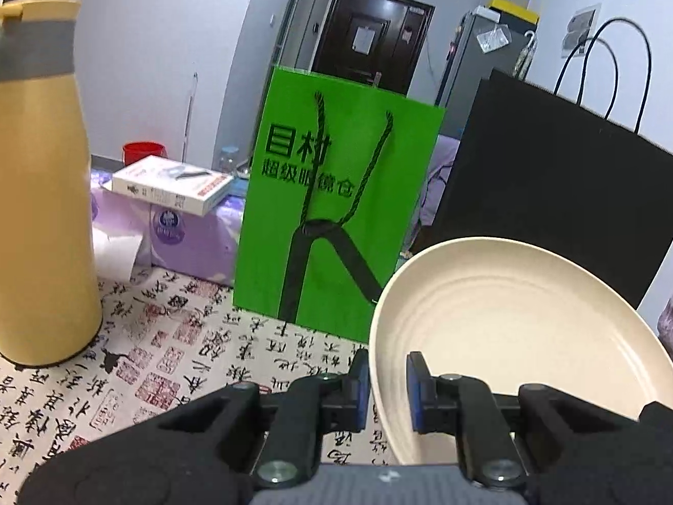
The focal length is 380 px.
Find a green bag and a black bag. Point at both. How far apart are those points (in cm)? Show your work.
Green bag: at (336, 211), depth ≈ 39.5 cm
Black bag: at (562, 201), depth ≈ 37.0 cm
Gap in the image plane ≈ 23.6 cm
Depth gap = 39.5 - 37.0 = 2.5 cm
Straight-line distance = √(gap in the image plane² + depth gap²) = √(23.6² + 2.5²) = 23.7 cm
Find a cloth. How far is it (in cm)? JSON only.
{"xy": [151, 376], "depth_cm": 30.6}
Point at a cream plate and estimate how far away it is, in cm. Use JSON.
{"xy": [516, 335], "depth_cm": 22.1}
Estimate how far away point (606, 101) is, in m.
1.494
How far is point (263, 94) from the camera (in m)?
3.167
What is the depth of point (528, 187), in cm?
37.2
